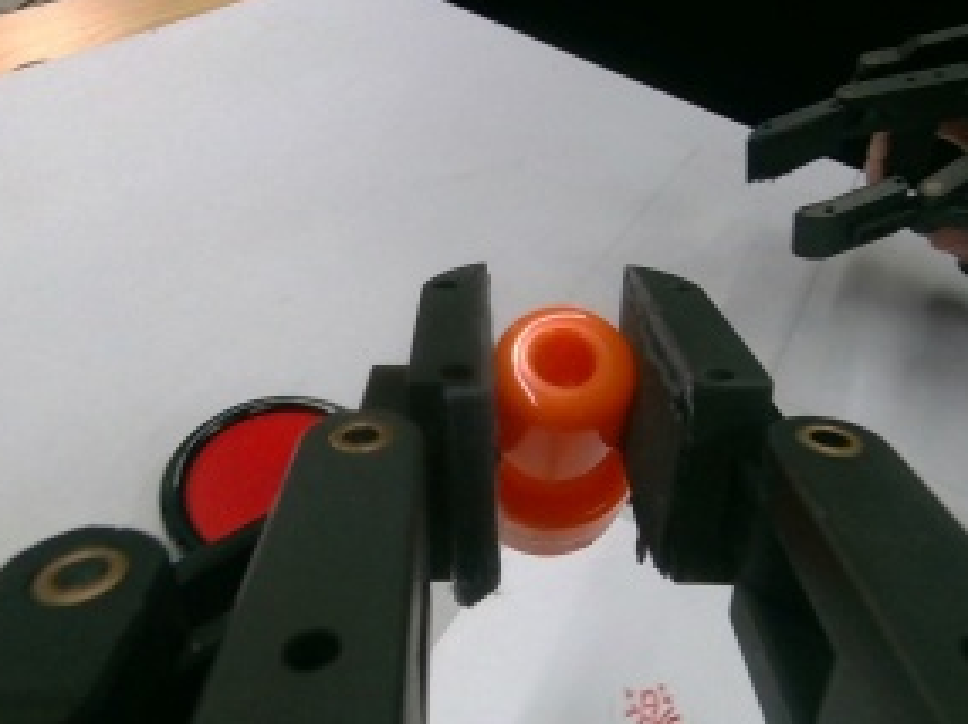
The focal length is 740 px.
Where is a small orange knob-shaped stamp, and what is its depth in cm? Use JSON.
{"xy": [560, 353], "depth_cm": 10.2}
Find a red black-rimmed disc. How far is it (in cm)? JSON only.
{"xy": [228, 468], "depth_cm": 21.3}
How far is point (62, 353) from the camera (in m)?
0.245
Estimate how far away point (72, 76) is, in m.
0.361
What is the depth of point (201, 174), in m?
0.329
